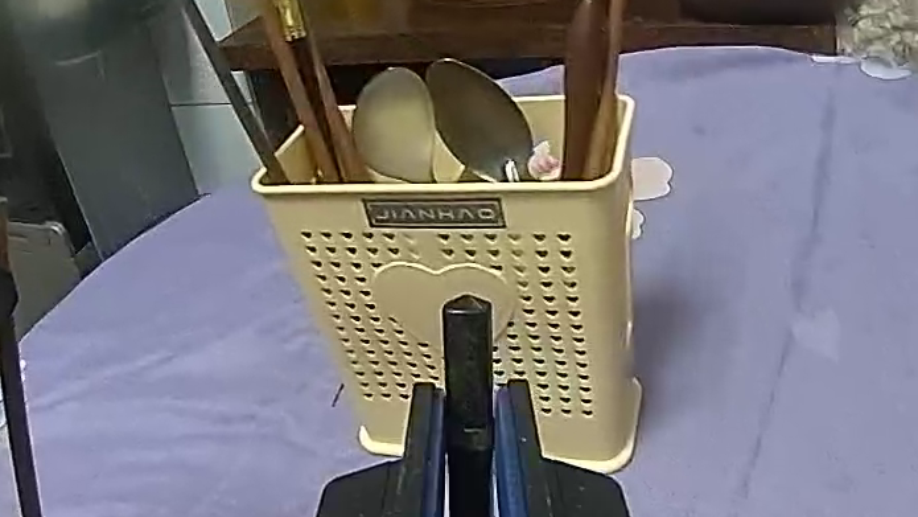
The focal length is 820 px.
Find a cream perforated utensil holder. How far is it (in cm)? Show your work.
Pixel: (381, 257)
Opposite edges: (304, 290), (630, 283)
Apparent size = √((630 − 304)² + (290 − 283)²) = 326 px
True size ≈ 13.4 cm
Distance = focal length × true size ÷ apparent size = 820 × 13.4 ÷ 326 = 33.7 cm
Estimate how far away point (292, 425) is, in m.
0.411
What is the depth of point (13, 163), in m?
1.039
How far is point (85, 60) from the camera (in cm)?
96.2
